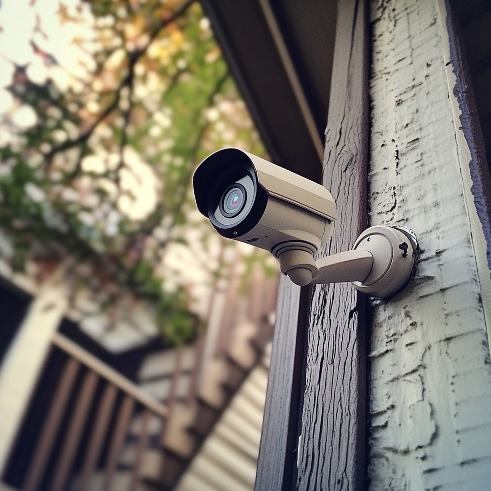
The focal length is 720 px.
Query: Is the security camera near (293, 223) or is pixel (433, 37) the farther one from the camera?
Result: Pixel (433, 37).
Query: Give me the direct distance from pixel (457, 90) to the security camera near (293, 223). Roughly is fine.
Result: 0.23 m.
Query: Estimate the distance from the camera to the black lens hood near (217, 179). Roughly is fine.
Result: 0.63 m.
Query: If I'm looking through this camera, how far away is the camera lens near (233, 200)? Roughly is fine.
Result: 0.61 m.
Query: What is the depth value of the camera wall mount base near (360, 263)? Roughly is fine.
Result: 0.63 m.
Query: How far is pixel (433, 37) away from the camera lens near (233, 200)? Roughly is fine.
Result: 0.30 m.
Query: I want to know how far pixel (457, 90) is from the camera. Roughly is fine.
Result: 0.69 m.
